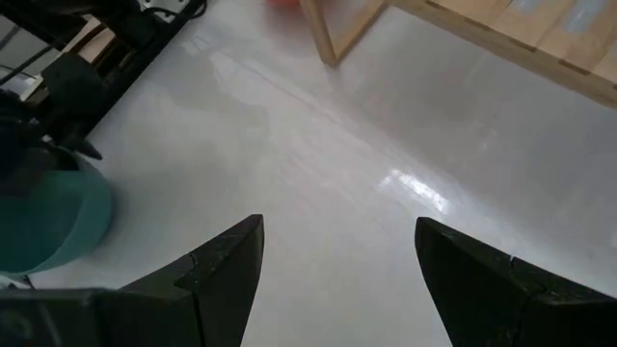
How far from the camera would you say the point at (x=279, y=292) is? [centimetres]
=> About 36 cm.
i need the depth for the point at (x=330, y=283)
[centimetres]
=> The point at (x=330, y=283) sits about 34 cm away.
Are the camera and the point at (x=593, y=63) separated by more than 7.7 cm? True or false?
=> true
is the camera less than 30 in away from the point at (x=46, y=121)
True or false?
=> true
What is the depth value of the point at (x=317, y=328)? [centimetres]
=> Roughly 32 cm.
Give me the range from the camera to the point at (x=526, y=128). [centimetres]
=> Around 32 cm.
